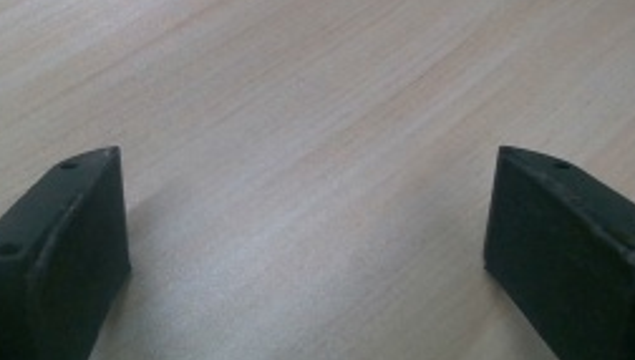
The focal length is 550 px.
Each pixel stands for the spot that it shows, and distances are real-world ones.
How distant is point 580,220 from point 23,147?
108 mm

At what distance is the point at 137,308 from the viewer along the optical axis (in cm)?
10.4

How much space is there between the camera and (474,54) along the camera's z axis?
0.14m

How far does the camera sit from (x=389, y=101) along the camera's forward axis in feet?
0.43

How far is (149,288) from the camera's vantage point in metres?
0.11

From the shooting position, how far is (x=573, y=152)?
0.13 m

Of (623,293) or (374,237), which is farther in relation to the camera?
(374,237)

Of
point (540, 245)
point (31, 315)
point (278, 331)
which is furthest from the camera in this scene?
point (278, 331)

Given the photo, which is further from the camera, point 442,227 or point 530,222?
point 442,227

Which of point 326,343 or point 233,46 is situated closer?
point 326,343

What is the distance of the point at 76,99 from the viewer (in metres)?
0.12

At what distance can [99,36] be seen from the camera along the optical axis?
0.429 feet

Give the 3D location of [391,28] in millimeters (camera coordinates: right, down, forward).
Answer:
(19, -39, 143)

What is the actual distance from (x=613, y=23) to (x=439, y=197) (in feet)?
0.24

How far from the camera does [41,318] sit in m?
0.06

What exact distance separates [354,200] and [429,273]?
0.02m

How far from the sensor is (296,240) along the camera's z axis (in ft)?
0.38

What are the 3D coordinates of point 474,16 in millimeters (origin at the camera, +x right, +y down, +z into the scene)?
(41, -44, 148)

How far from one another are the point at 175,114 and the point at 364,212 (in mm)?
48

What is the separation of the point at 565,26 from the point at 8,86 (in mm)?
143

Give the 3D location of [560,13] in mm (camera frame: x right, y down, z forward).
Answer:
(65, -45, 152)

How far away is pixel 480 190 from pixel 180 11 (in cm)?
8.5

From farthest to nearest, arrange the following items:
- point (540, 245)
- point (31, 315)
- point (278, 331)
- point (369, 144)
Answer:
1. point (369, 144)
2. point (278, 331)
3. point (540, 245)
4. point (31, 315)
